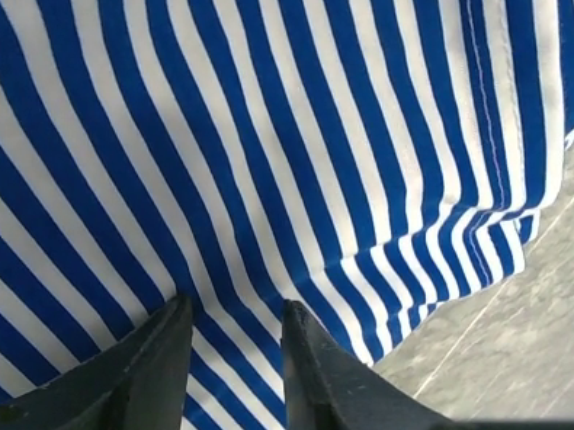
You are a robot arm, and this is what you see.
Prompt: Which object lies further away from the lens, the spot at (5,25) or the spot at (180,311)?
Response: the spot at (180,311)

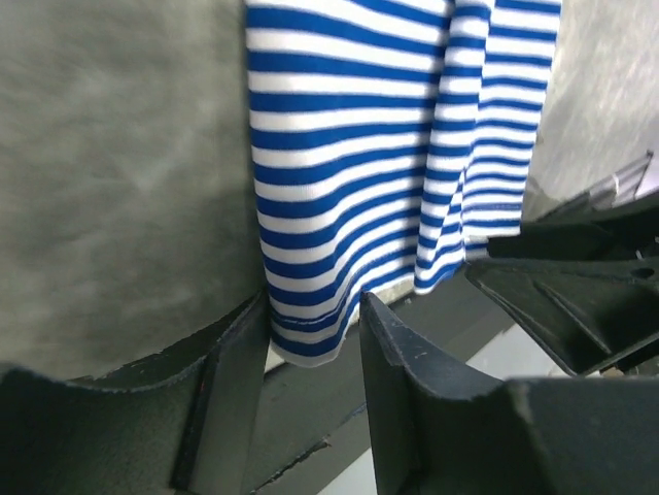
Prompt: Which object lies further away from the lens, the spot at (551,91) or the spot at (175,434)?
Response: the spot at (551,91)

